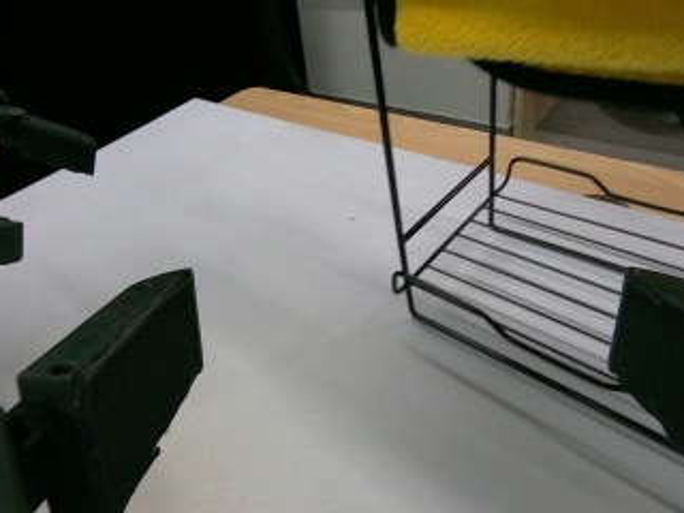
**Question:** The spot at pixel 394,434 and the spot at pixel 588,229: which of them is farther from the lens? Format: JSON
**Answer:** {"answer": "spot at pixel 588,229"}

**Question:** How far would I have to move to get from the spot at pixel 663,129 to the spot at pixel 655,437 in a straight line? Report lengths in cm. Roughly is fine. Format: JSON
**Answer:** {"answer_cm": 163}

**Question:** Compared with the spot at pixel 229,390, is the spot at pixel 655,437 closer to the camera? Format: JSON
**Answer:** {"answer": true}

**Question:** What is the depth value of the spot at pixel 663,129? Report lengths in cm. Roughly is fine. Format: JSON
**Answer:** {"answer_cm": 147}

**Question:** Depth to the spot at pixel 311,445, please. Report lengths in cm. Roughly is fine. Format: JSON
**Answer:** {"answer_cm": 25}

**Question:** the depth at the spot at pixel 255,255? Report lengths in cm. Roughly is fine. Format: JSON
**Answer:** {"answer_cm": 39}

